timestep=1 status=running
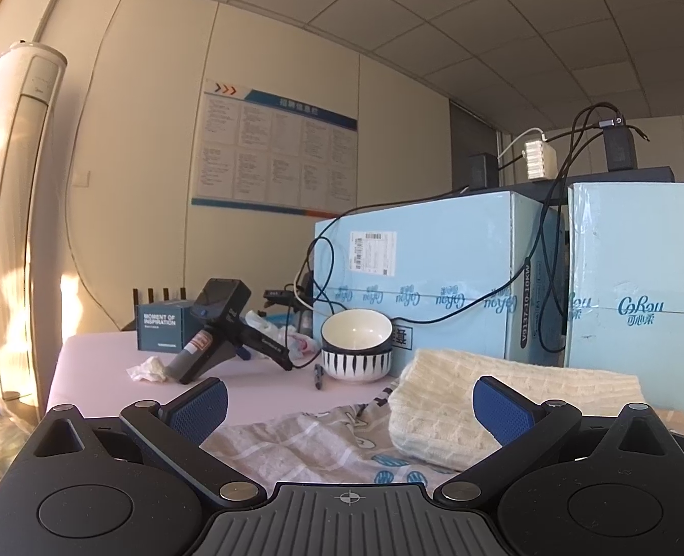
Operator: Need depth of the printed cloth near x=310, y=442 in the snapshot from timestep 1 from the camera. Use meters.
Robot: 0.30 metres
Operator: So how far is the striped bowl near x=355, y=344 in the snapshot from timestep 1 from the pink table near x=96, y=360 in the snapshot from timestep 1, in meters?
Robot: 0.48 metres
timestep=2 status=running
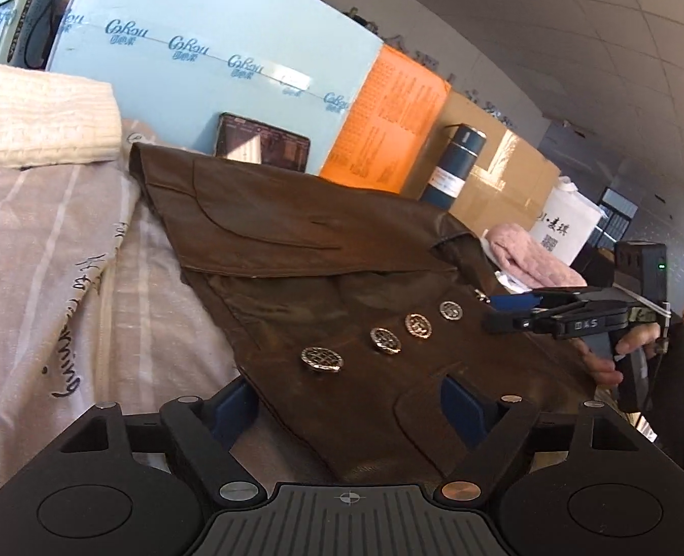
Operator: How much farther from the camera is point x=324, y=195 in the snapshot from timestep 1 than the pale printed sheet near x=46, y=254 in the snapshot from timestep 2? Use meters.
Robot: 2.33 metres
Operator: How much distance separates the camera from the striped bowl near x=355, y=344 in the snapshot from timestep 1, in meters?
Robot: 0.59 metres
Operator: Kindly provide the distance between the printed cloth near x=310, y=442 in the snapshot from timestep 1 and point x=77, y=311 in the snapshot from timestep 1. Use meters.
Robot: 1.83 metres
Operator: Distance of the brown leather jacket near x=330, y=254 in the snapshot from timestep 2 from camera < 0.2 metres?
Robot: no
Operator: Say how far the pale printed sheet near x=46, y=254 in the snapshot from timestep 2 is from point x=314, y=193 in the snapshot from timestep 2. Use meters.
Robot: 0.29 metres
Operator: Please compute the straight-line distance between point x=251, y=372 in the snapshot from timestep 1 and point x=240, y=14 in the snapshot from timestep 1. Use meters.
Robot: 2.46 metres
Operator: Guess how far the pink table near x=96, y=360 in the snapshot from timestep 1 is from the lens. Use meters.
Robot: 0.58 metres
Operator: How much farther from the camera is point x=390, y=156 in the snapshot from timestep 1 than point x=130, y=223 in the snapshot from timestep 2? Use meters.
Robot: 2.63 metres
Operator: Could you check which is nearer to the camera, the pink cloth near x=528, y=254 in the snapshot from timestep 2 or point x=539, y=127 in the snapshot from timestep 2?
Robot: the pink cloth near x=528, y=254 in the snapshot from timestep 2
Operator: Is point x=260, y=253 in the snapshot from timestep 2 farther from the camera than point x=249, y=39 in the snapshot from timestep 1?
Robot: no
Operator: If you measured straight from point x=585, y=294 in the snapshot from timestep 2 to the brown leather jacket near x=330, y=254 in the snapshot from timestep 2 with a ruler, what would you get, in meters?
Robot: 0.26 metres
